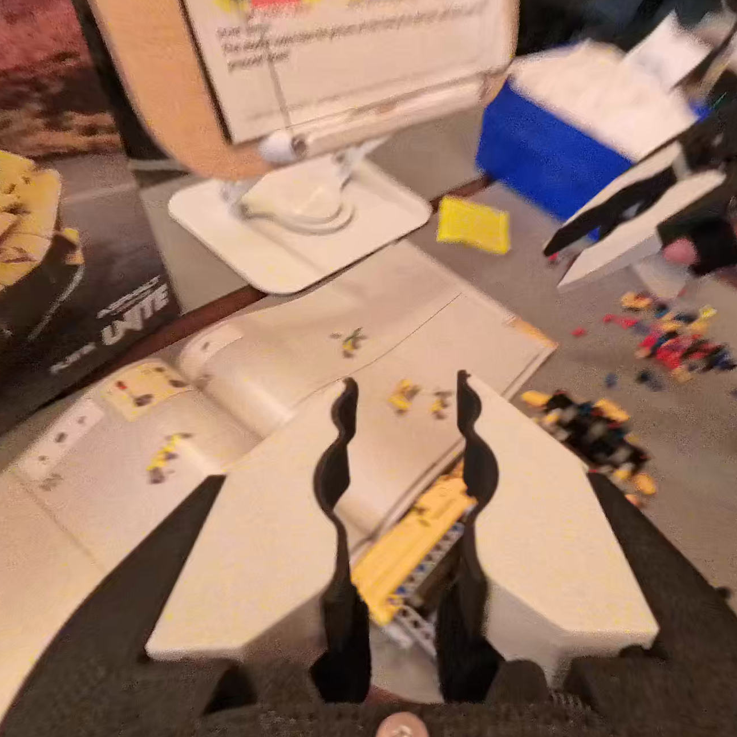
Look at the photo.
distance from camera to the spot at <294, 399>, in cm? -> 31.8 cm, roughly.
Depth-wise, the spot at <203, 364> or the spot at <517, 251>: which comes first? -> The closer one is the spot at <203, 364>.
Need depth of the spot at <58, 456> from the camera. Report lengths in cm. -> I'd estimate 28.5 cm.
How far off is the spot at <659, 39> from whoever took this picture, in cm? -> Roughly 57.0 cm from the viewpoint.
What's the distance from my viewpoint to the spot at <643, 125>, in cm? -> It's about 50.2 cm away.
